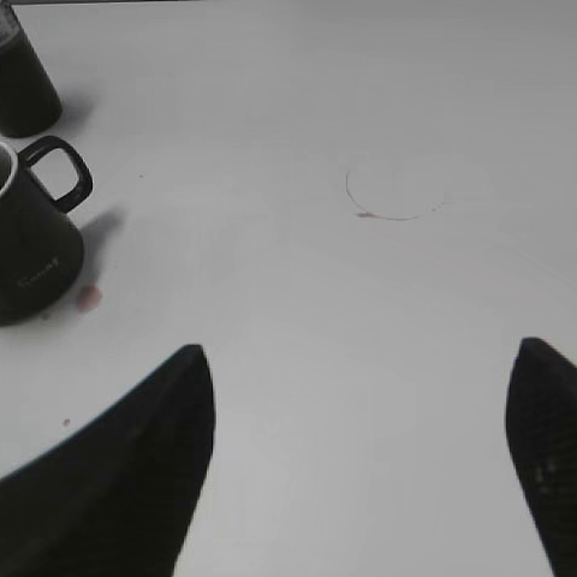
1. Which direction and how far sideways to align the fingertips with the black mug at pixel column 19, row 233 in meters? Answer in JSON. Use signs: + is right.
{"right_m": -0.195}
2. Checking: how far is the black mug at pixel column 19, row 233 from my camera right now in meters? Answer in JSON.
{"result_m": 0.346}
